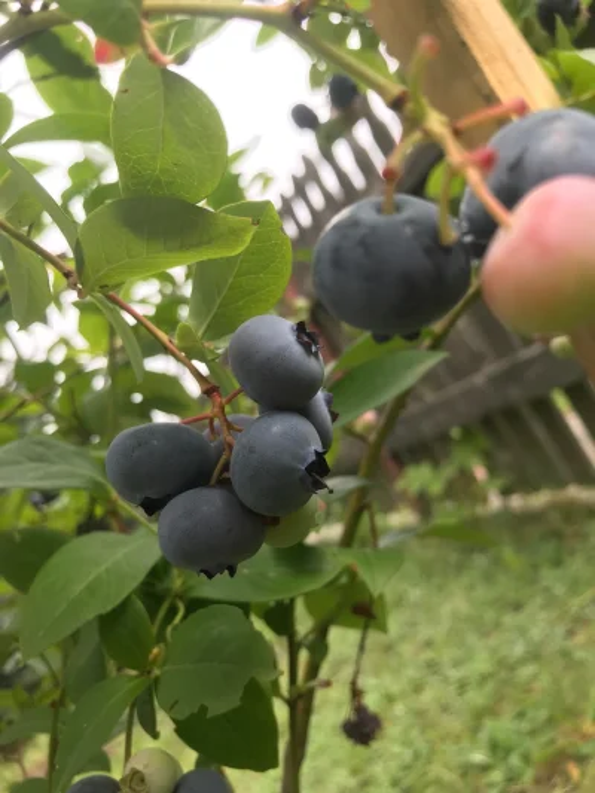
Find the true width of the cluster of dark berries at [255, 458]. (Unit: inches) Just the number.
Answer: 1.4
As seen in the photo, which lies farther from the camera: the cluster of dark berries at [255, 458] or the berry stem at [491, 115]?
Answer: cluster of dark berries
